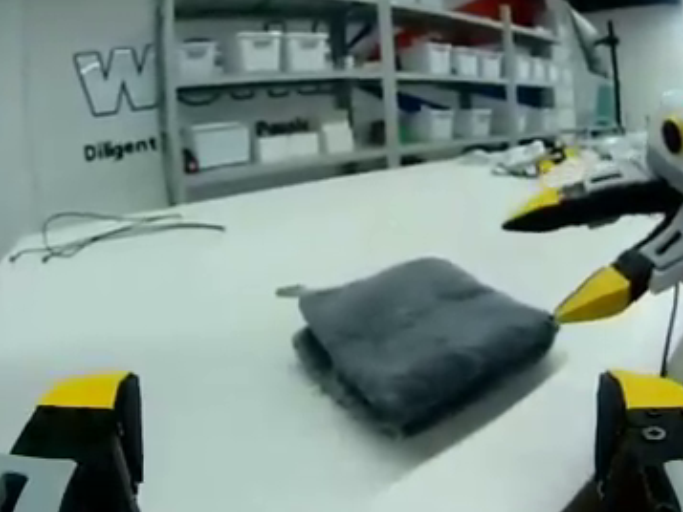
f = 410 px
<question>Calculate the distance from the white table at (131, 318) to the folded grey towel at (421, 337). No need to be exact.</question>
<answer>37cm</answer>
<question>Is the folded grey towel at (421, 337) less than 58cm out from the lens? Return a boolean.</question>
<answer>true</answer>
<question>Give me the range from the camera to the white table at (131, 318). No need to be exact.</question>
<answer>47cm</answer>
<question>Which is at a greater distance from the camera, the spot at pixel (276, 69) or the spot at pixel (638, 4)?</question>
<answer>the spot at pixel (638, 4)</answer>
<question>Need depth of the spot at pixel (129, 149) from the camera. No need to be exact.</question>
<answer>244cm</answer>
<question>Where along the depth axis is the spot at pixel (104, 298), counting from the camera? No need to be exact.</question>
<answer>53cm</answer>
